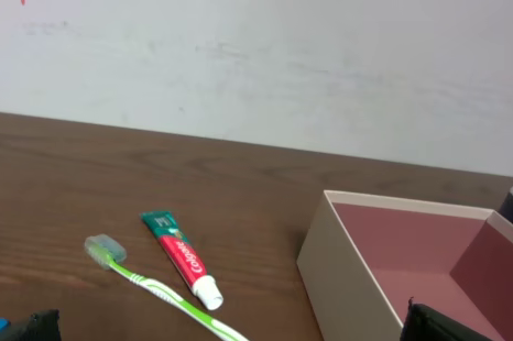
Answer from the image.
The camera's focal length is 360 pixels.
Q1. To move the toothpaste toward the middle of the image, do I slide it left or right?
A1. right

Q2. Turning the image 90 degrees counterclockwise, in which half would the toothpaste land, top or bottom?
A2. bottom

